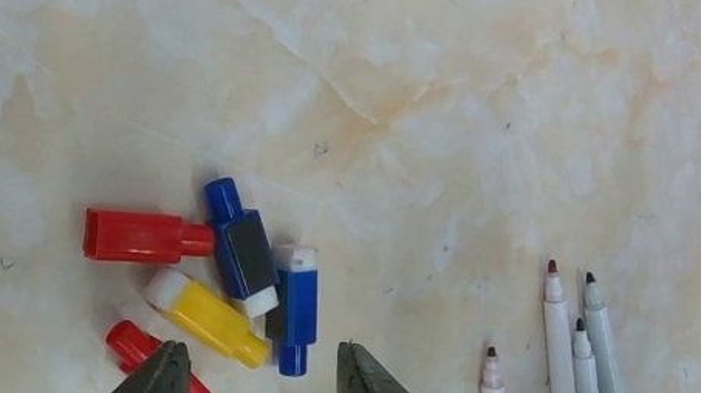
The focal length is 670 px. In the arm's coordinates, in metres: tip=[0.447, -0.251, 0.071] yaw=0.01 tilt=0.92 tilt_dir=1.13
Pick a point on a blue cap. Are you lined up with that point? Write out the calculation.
Blue cap: at (220, 189)
Spot straight below the gripper: (189, 335)
Offset right in the picture ~ 0.010 m
Offset up in the picture ~ 0.040 m
Picture right, in the arm's axes = (cos(yaw), sin(yaw)) = (cos(0.01), sin(0.01)) = (1.000, 0.010)
Picture up, in the arm's axes = (-sin(yaw), cos(yaw)) = (-0.010, 1.000)
Move = offset right * picture right + offset up * picture up = 0.010 * (1.000, 0.010) + 0.040 * (-0.010, 1.000) = (0.010, 0.040) m
New position = tip + move = (0.447, -0.251) + (0.010, 0.040) = (0.457, -0.211) m
Length of the move = sqrt(0.010**2 + 0.040**2) = 0.041 m
Lined up (within 0.02 m)? 0.041 >= 0.02, so no
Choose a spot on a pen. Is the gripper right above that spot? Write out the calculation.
Pen: at (553, 296)
Spot straight below the gripper: (189, 335)
Offset right in the picture ~ 0.164 m
Offset up in the picture ~ 0.001 m
Picture right, in the arm's axes = (cos(yaw), sin(yaw)) = (cos(0.01), sin(0.01)) = (1.000, 0.010)
Picture up, in the arm's axes = (-sin(yaw), cos(yaw)) = (-0.010, 1.000)
Move = offset right * picture right + offset up * picture up = 0.164 * (1.000, 0.010) + 0.001 * (-0.010, 1.000) = (0.164, 0.003) m
New position = tip + move = (0.447, -0.251) + (0.164, 0.003) = (0.611, -0.248) m
Length of the move = sqrt(0.164**2 + 0.003**2) = 0.164 m
Lined up (within 0.02 m)? 0.164 >= 0.02, so no
